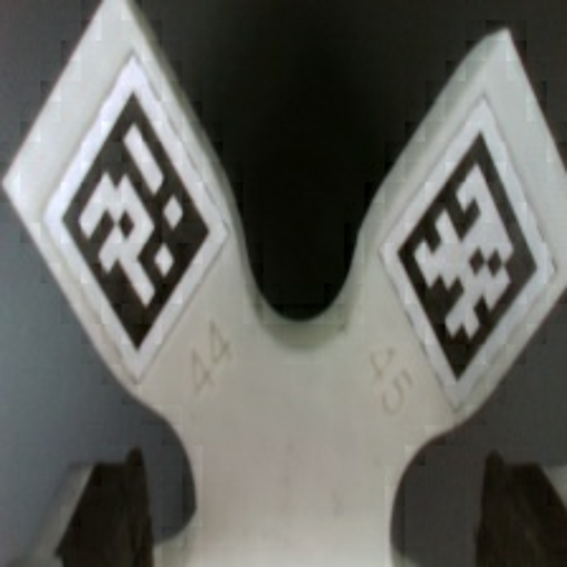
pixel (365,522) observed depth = 8.4 centimeters.
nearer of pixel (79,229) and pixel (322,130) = Pixel (79,229).
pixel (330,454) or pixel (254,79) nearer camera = Pixel (330,454).
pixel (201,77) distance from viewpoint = 11.2 centimeters.
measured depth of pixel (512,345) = 8.0 centimeters.
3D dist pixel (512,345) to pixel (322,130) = 5.8 centimeters.
